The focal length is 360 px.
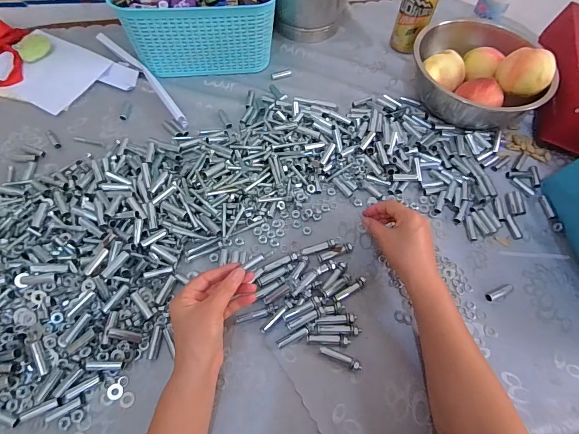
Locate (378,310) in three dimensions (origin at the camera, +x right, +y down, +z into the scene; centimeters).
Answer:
(11.9, 12.6, 47.9)

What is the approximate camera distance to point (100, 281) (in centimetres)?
45.4

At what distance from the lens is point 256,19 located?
0.60m

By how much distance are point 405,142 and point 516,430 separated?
0.41 m

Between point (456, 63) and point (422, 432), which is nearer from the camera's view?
point (422, 432)

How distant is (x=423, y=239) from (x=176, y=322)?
1.003ft

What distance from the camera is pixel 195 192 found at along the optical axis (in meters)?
0.52

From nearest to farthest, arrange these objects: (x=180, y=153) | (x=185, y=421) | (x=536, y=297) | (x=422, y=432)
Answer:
(x=185, y=421), (x=422, y=432), (x=536, y=297), (x=180, y=153)

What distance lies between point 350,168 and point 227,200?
202mm

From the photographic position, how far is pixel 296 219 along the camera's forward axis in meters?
0.54

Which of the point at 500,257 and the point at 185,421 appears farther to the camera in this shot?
the point at 500,257

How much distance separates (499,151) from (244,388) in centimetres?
56.0

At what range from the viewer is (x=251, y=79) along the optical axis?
69.0 centimetres

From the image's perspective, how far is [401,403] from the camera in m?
0.42

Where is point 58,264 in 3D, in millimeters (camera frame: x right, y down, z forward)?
(-294, 61, 456)

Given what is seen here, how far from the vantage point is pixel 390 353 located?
1.480 ft

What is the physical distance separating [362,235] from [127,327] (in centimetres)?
33.9

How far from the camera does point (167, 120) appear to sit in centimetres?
62.5

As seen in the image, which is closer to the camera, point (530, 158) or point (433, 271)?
point (433, 271)

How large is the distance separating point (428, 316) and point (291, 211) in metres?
0.24

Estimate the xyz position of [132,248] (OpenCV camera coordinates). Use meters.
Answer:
(-0.207, 0.042, 0.472)

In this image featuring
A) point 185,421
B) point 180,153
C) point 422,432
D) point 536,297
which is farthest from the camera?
point 180,153

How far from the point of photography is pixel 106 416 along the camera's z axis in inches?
16.04
